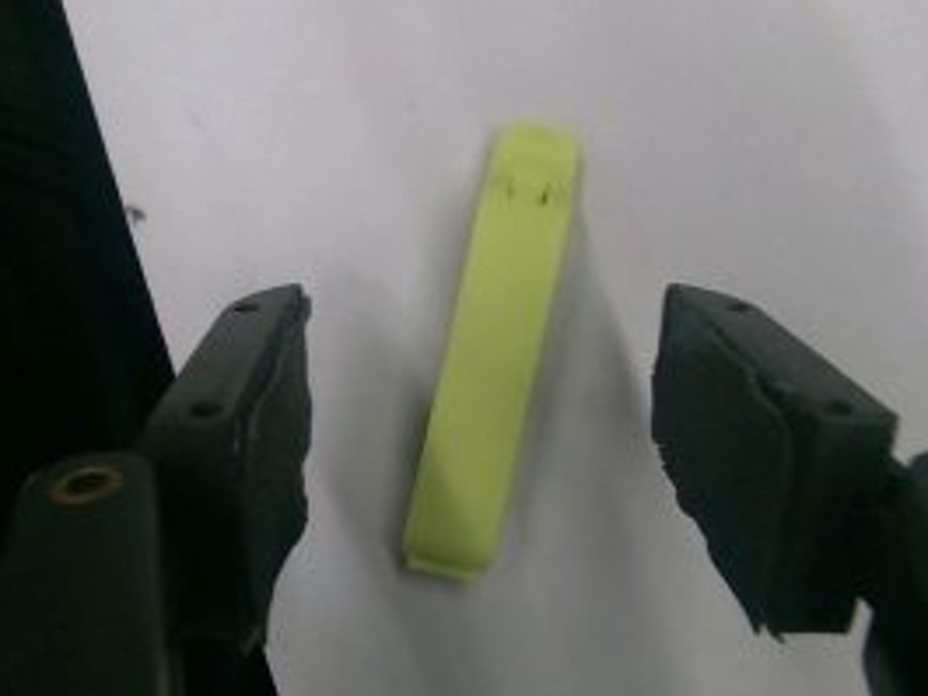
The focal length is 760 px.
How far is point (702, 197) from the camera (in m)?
0.117
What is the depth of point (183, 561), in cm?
6.8
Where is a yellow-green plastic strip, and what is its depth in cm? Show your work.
Location: (492, 354)
Opposite edges: (442, 574), (543, 127)
Size in the image = √((543 - 442)² + (574 - 127)²) = 458 px
Actual size ≈ 6.8 cm
Distance from the camera = focal length · actual size / size in the image = 760 · 6.8 / 458 = 11.3 cm
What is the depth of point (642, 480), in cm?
11.4
